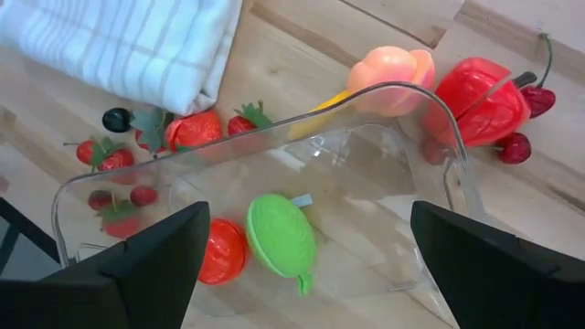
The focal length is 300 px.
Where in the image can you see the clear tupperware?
(384,100)

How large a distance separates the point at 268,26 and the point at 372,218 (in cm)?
19.2

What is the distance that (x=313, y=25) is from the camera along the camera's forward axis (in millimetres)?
255

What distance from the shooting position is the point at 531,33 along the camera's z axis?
0.219 meters

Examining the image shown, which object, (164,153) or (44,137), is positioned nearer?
(164,153)

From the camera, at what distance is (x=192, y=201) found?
293 mm

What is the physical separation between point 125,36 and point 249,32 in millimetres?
111

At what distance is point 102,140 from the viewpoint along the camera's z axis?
0.309 meters

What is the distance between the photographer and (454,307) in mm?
85

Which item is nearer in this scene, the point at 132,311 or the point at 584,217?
the point at 132,311

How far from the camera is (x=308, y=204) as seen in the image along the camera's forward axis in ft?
0.870

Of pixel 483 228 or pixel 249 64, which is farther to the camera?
pixel 249 64

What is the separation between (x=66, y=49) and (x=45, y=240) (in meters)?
0.217

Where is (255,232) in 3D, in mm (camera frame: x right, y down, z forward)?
(-28, 55, 235)

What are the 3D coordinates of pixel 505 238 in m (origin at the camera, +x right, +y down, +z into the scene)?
(0.055, 0.019, 0.076)

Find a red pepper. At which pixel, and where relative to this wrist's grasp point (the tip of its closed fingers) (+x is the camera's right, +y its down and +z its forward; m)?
[480, 90], offset (0.108, -0.064, 0.076)

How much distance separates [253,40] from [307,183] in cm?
13.7

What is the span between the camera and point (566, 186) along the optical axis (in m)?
0.221

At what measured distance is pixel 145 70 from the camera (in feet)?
0.839
